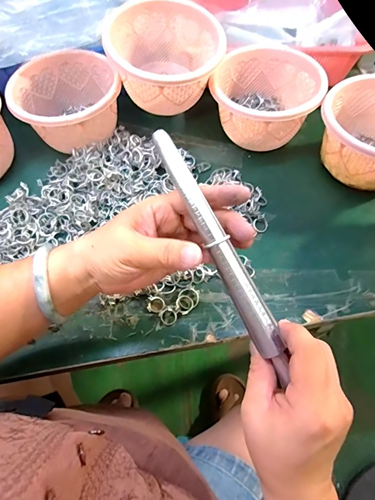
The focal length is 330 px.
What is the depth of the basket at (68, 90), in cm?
46.4
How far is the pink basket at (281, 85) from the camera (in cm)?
46.2
